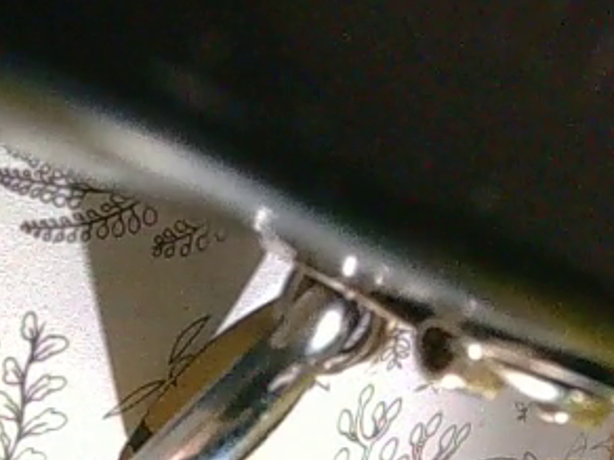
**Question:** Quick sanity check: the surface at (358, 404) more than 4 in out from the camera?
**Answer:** Yes

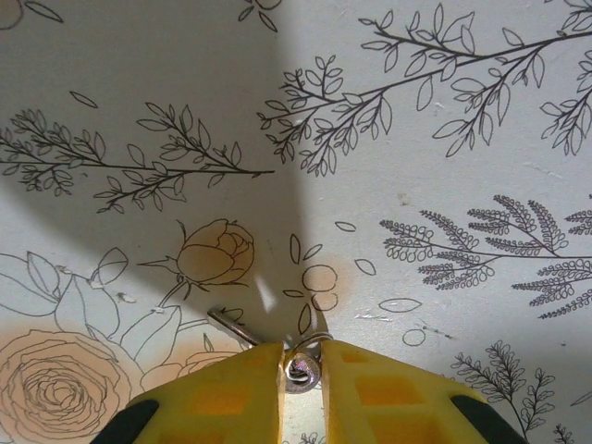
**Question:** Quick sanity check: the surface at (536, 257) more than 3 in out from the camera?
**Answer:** Yes

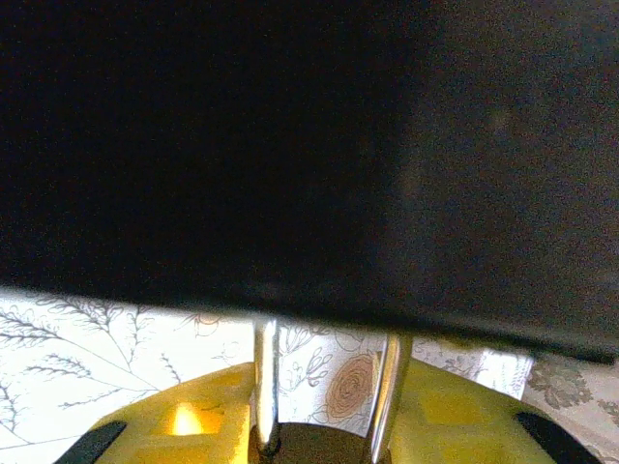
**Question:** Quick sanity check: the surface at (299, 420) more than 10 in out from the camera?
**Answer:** No

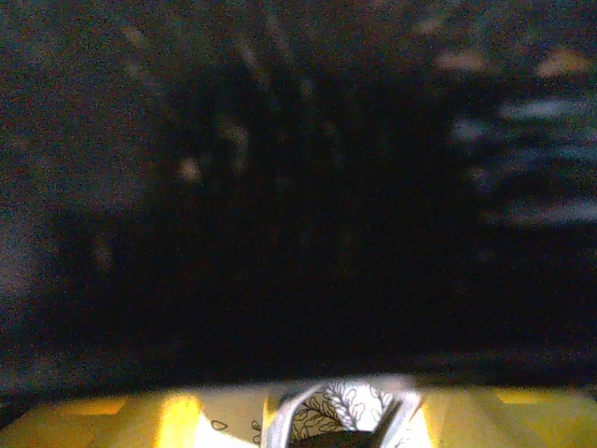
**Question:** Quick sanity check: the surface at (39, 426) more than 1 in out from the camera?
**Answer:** Yes

